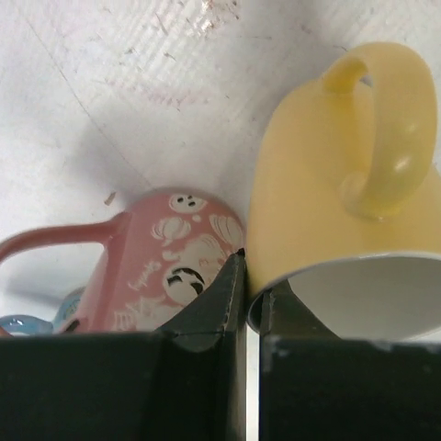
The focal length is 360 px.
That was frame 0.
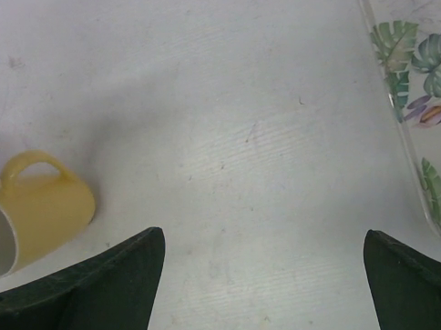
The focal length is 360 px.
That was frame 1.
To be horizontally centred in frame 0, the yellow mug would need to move left.
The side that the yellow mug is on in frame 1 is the left.
